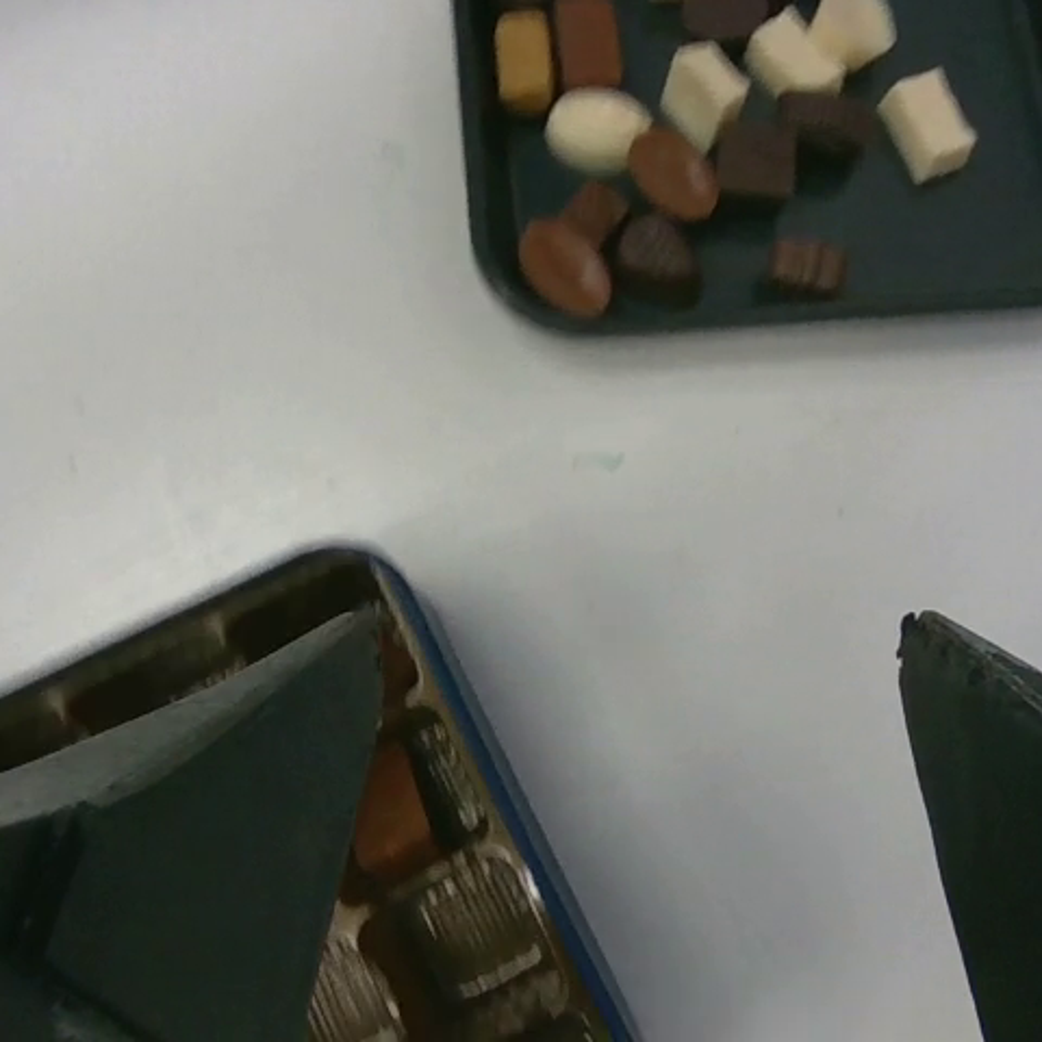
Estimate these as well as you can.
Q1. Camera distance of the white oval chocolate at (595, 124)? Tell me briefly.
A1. Somewhere near 330 mm.

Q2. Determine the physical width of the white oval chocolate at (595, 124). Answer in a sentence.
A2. That'd be about 31 mm.

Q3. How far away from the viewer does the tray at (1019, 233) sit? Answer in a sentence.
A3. That's 354 mm.

